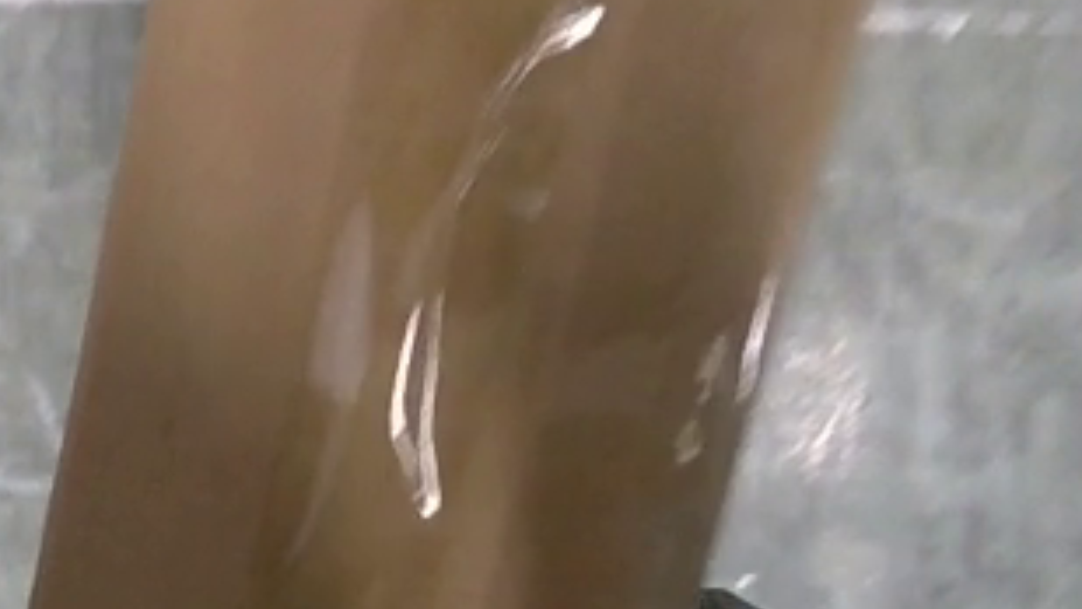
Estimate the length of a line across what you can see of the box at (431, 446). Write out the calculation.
Actual size ≈ 5.9 cm
Endpoints: (78, 369), (721, 509)
Apparent size = √((721 - 78)² + (509 - 369)²) = 658 px
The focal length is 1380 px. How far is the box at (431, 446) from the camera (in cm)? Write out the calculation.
Distance from the camera = focal length · actual size / apparent size = 1380 · 5.9 / 658 = 12.4 cm
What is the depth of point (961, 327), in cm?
30.2
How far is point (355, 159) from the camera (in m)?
0.117
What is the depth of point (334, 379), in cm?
12.1
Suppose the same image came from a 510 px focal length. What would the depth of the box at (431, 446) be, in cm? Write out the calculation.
Distance from the camera = focal length · actual size / apparent size = 510 · 5.9 / 658 = 4.6 cm
